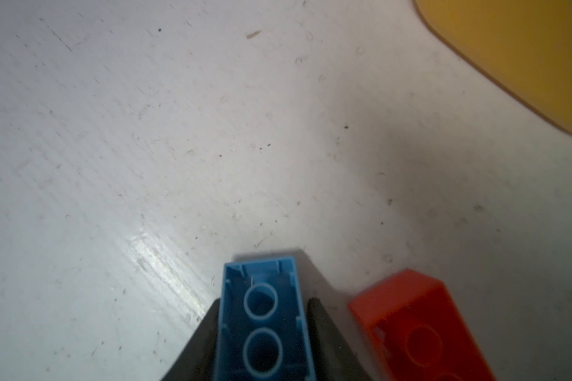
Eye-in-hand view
Tell me whether the yellow tub @ (506, 49) is above or below the gripper axis in the wrist view, and how far. I need it in m. Format: JSON Use signs: + is up.
Answer:
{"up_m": 0.097}
Horizontally speaking, is the yellow tub @ (506, 49) right of the tool tip? Format: JSON
Answer:
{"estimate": true}
Compute the distance along the gripper's forward axis from the finger tips to the yellow tub @ (506, 49). I need it in m. Format: JSON
Answer:
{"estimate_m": 0.058}
